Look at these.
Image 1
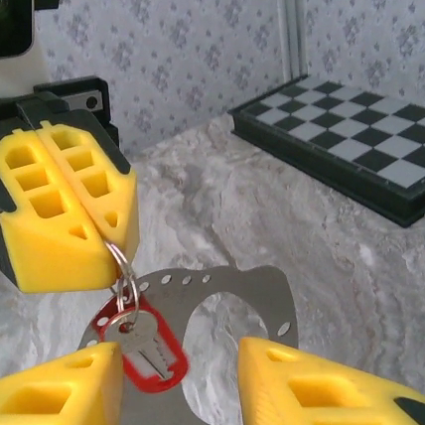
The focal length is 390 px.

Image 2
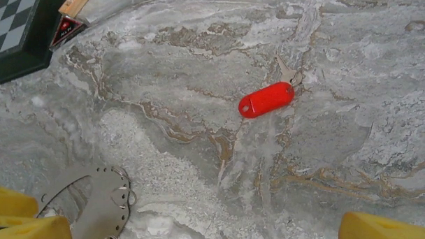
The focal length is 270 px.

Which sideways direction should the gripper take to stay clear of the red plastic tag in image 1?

right

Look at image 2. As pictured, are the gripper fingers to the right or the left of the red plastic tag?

left

